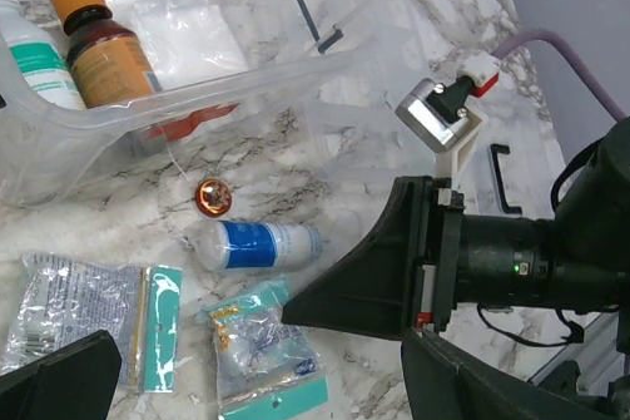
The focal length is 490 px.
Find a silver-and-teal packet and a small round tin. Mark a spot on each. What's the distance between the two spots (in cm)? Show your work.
Silver-and-teal packet: at (97, 317), depth ~ 27.6 cm
Small round tin: at (213, 198), depth ~ 33.7 cm
Difference across the image ~ 9.6 cm
Depth difference = 33.7 - 27.6 = 6.1 cm
Total distance = sqrt(difference across the image**2 + depth difference**2) = sqrt(9.6**2 + 6.1**2) = 11.4 cm
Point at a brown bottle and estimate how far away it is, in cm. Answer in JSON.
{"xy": [104, 53], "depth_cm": 27.0}
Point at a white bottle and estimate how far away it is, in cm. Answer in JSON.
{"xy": [28, 53], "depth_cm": 24.4}
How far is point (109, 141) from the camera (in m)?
0.208
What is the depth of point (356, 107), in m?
0.445
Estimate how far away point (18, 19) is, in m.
0.250
